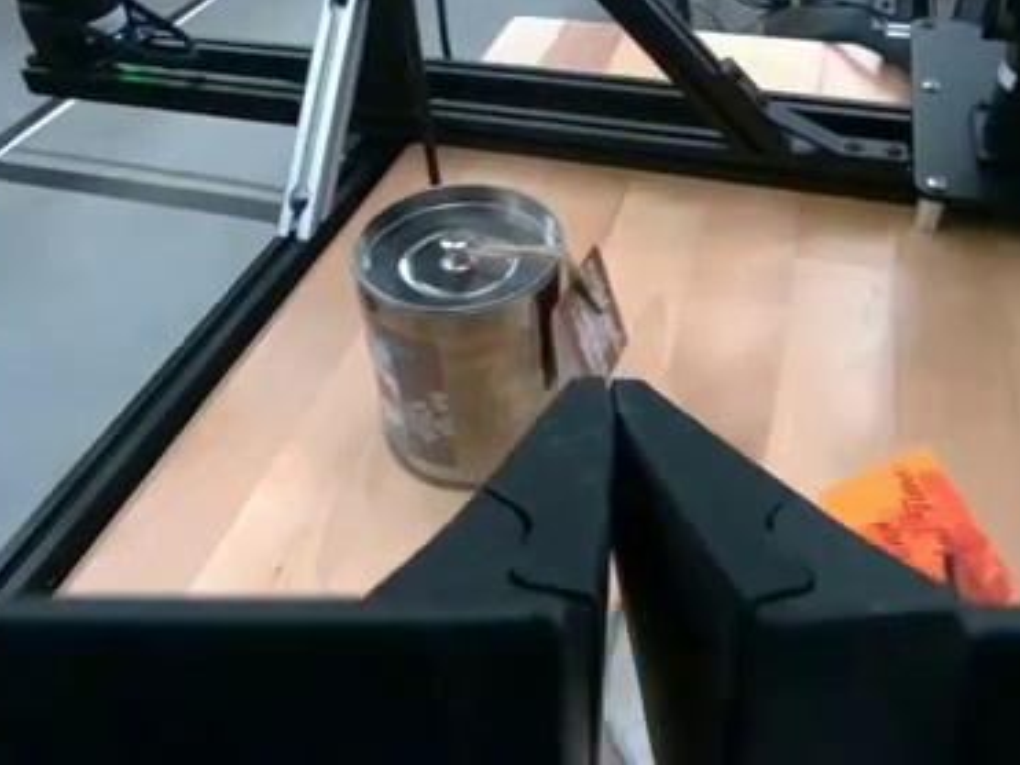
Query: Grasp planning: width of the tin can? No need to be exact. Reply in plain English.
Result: For the tin can, the width is 6 cm.
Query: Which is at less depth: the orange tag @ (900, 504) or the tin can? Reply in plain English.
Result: Looking at the orange tag @ (900, 504) and the tin can, the camera sits closer to the orange tag.
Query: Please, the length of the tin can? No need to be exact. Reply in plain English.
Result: In the real world, the longest dimension of the tin can is about 11 cm.
